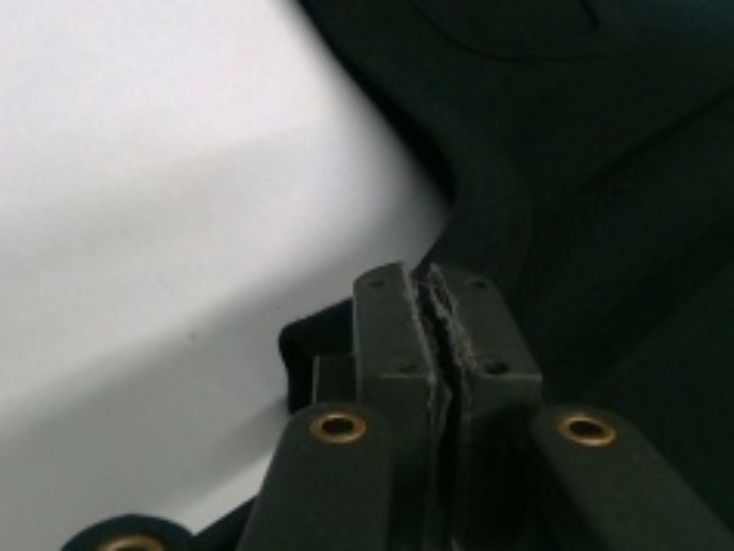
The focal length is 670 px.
depth from camera for the spot at pixel [66, 345]
Use a full sentence. -> The camera sees the spot at pixel [66, 345] at a depth of 146 millimeters.
farther from camera: the spot at pixel [562, 462] or the spot at pixel [710, 246]? Use a full sentence. -> Of the spot at pixel [562, 462] and the spot at pixel [710, 246], the more remote from the camera is the spot at pixel [710, 246].
I need to know: is the spot at pixel [487, 7] nearer the camera than the spot at pixel [586, 348] is? (Y/N) -> N.
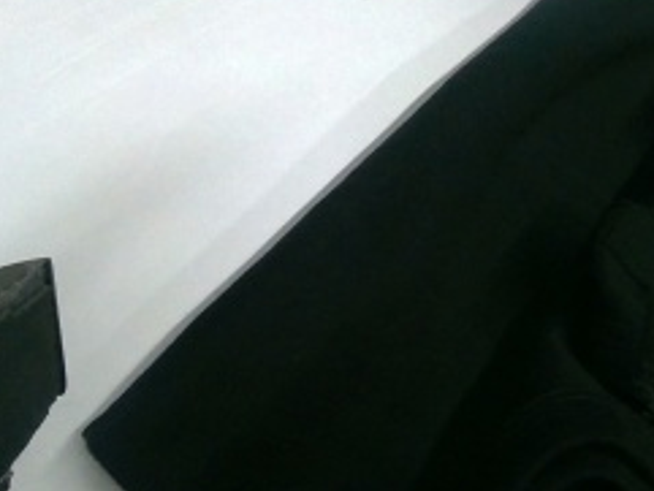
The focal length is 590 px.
depth from camera for the spot at pixel [606, 269]
Use a full sentence. -> The camera sees the spot at pixel [606, 269] at a depth of 166 millimeters.
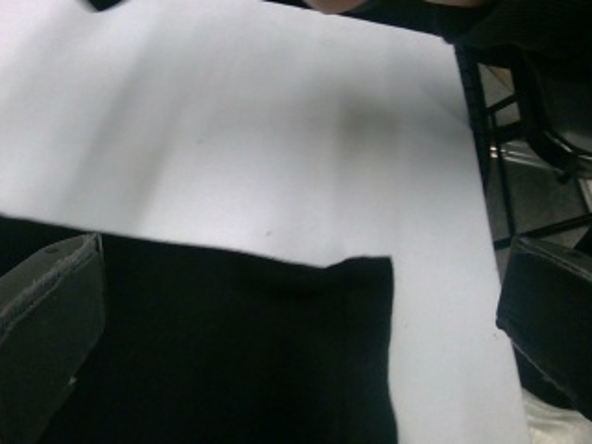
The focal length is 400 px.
depth from camera for the spot at pixel [402, 187]
Use a full sentence. -> The camera sees the spot at pixel [402, 187] at a depth of 233 millimeters.
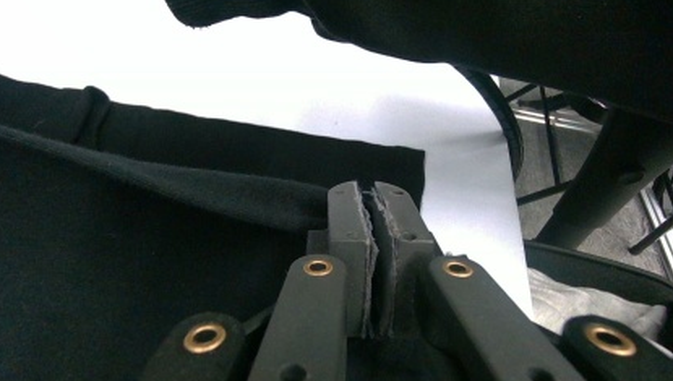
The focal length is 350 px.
depth from camera for the spot at pixel [7, 119]
Use a full sentence. -> The camera sees the spot at pixel [7, 119] at a depth of 211 millimeters.
